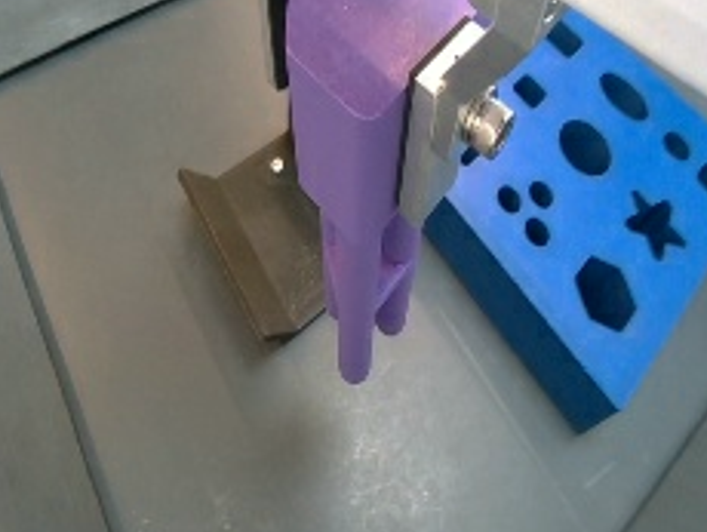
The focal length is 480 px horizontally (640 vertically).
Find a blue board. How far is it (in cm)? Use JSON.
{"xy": [610, 201], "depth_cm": 36.3}
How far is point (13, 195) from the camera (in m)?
0.376
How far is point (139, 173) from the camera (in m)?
0.394
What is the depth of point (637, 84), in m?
0.416
